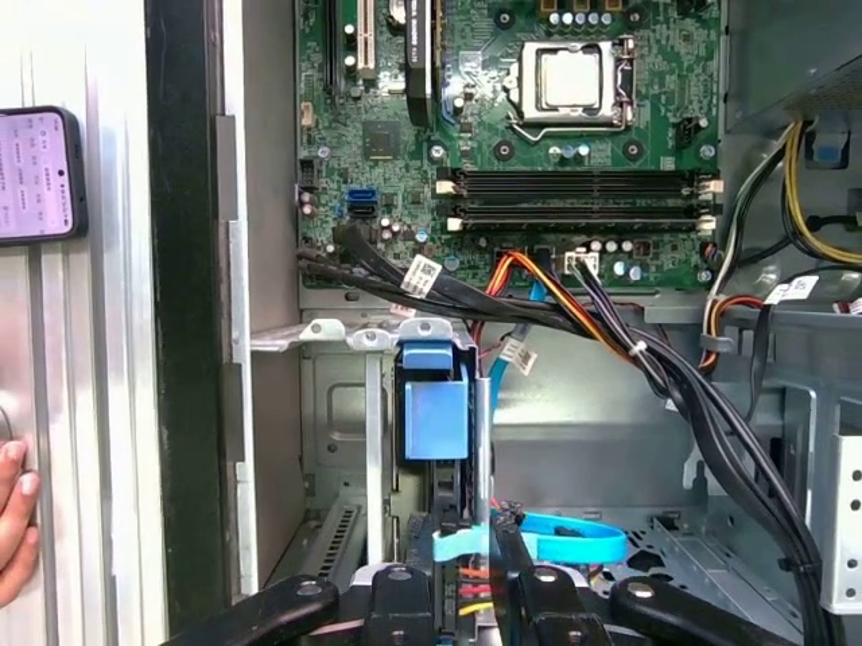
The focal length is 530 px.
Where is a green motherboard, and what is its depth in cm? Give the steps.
Location: (558, 128)
Endpoints: (301, 144), (718, 144)
Span in pixels = 718 - 301 = 417 px
Actual span: about 24.3 cm
Distance from the camera = focal length * actual span / span in pixels = 530 * 24.3 / 417 = 30.9 cm
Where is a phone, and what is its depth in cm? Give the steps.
Location: (43, 194)
Endpoints: (43, 106), (43, 241)
Span in pixels = 241 - 106 = 135 px
Actual span: about 8.0 cm
Distance from the camera = focal length * actual span / span in pixels = 530 * 8.0 / 135 = 31.4 cm
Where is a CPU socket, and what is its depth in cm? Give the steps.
Location: (563, 86)
Endpoints: (507, 91), (633, 84)
Span in pixels = sqrt((633 - 507)^2 + (91 - 84)^2) = 126 px
Actual span: about 7.3 cm
Distance from the camera = focal length * actual span / span in pixels = 530 * 7.3 / 126 = 30.7 cm
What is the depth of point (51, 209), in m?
0.317
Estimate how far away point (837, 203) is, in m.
0.319
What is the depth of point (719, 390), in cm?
25.4
